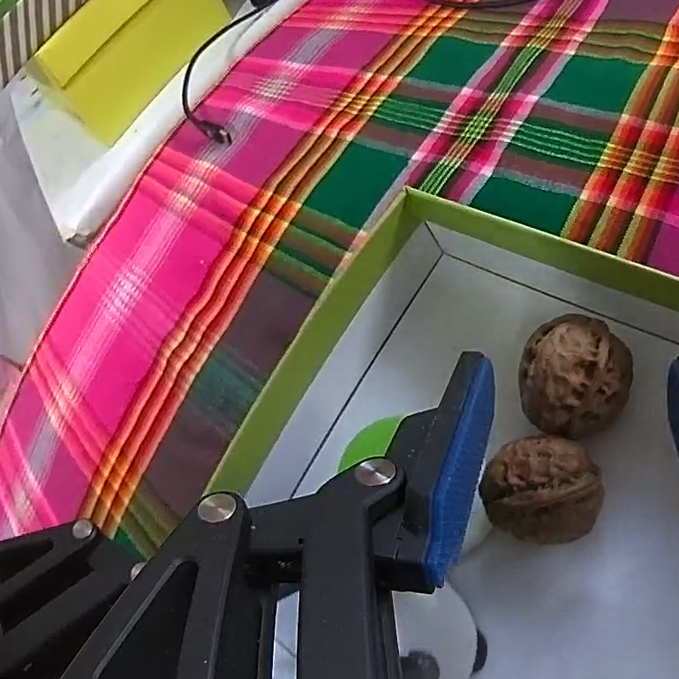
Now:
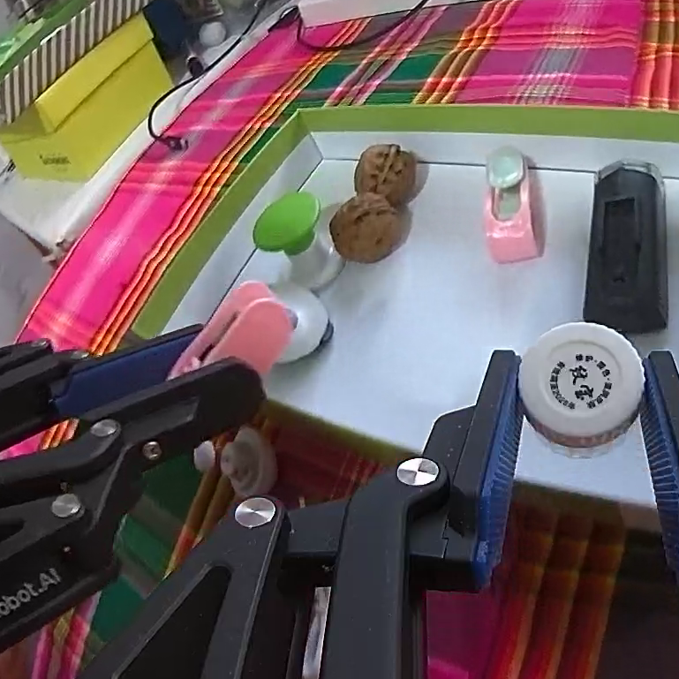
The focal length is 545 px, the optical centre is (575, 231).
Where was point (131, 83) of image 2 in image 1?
[171, 15]
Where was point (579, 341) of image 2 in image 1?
out of view
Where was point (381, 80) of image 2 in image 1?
[539, 95]
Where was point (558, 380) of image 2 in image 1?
out of view
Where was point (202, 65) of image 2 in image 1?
out of view
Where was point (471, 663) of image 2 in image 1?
out of view
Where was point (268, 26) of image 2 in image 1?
out of view
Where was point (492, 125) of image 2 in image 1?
out of view
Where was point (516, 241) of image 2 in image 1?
out of view
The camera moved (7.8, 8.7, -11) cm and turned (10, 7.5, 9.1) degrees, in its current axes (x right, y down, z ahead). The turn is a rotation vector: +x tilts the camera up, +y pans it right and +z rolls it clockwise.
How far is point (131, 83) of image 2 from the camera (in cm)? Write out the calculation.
Match in image 1: (171, 15)
Lens distortion: too large to triangulate
Depth ≈ 37.5 cm
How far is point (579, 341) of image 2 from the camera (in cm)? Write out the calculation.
Match in image 1: out of view, so can't triangulate
Depth ≈ 11.4 cm
